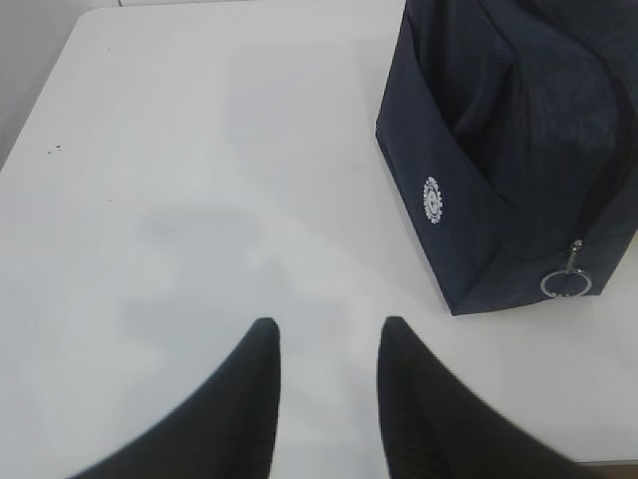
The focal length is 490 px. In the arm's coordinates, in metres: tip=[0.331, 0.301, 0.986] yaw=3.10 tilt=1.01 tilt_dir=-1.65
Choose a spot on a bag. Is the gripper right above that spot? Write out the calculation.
Bag: at (518, 150)
Going straight down, the gripper lands: below the picture
Offset right in the picture ≈ 0.099 m
Offset up in the picture ≈ 0.133 m
Picture right, in the arm's axes = (cos(yaw), sin(yaw)) = (cos(3.10), sin(3.10)) = (-0.999, 0.042)
Picture up, in the arm's axes = (-sin(yaw), cos(yaw)) = (-0.042, -0.999)
Move = offset right * picture right + offset up * picture up = 0.099 * (-0.999, 0.042) + 0.133 * (-0.042, -0.999) = (-0.104, -0.129) m
New position = tip + move = (0.331, 0.301) + (-0.104, -0.129) = (0.227, 0.172) m
Length of the move = sqrt((-0.104)^2 + (-0.129)^2) = 0.166 m
Lined up (within 0.02 m)? 0.166 >= 0.02, so no
